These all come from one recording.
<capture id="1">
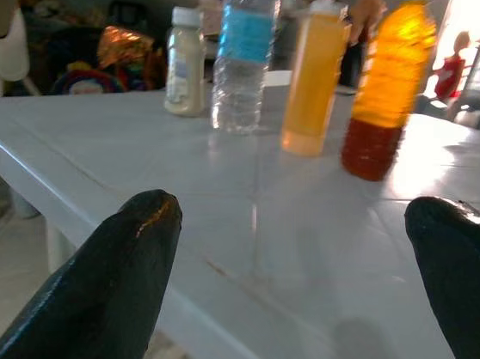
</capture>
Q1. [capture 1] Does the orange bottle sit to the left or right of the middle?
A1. Right

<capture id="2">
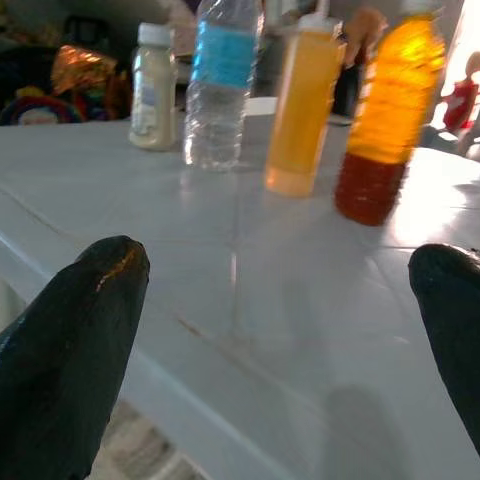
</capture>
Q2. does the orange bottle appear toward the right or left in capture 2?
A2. Right

